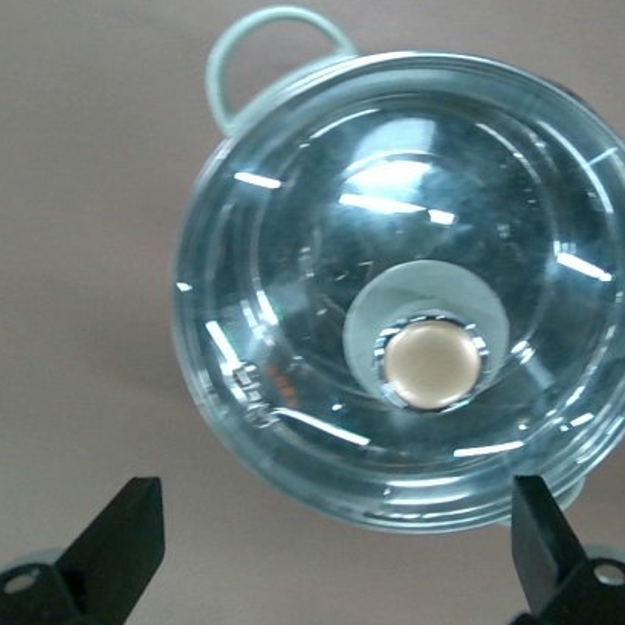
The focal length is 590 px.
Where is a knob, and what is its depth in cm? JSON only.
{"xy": [430, 362], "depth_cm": 23.3}
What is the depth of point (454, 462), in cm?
33.4
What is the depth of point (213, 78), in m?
0.271
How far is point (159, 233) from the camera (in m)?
0.409
